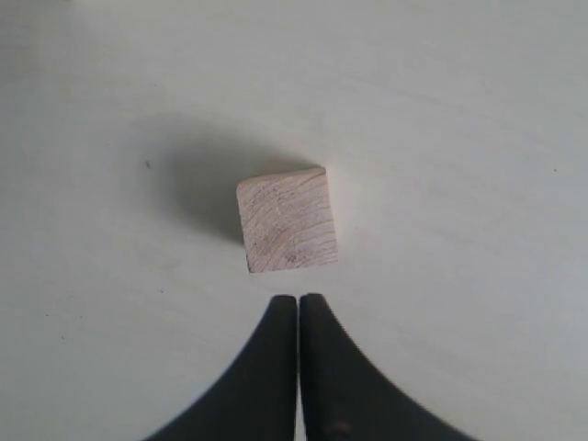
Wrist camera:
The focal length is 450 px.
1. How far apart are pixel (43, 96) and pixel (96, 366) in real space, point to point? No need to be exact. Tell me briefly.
Pixel (43, 96) and pixel (96, 366) are 144 mm apart.
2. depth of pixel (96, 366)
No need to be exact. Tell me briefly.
The distance from the camera to pixel (96, 366) is 246 mm.
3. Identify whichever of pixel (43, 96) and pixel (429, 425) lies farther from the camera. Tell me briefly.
Depth comparison of pixel (43, 96) and pixel (429, 425): the farther is pixel (43, 96).
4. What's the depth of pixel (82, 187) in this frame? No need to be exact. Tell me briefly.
The distance between the lens and pixel (82, 187) is 235 mm.
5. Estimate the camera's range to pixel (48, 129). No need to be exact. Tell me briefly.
The estimated depth of pixel (48, 129) from the camera is 232 mm.
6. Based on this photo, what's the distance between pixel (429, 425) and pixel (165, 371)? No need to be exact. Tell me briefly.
As the crow flies, pixel (429, 425) to pixel (165, 371) is 209 mm.
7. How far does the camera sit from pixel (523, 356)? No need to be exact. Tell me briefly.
In this image, the depth of pixel (523, 356) is roughly 230 mm.
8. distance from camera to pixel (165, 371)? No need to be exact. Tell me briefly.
Pixel (165, 371) appears at a camera distance of 244 mm.
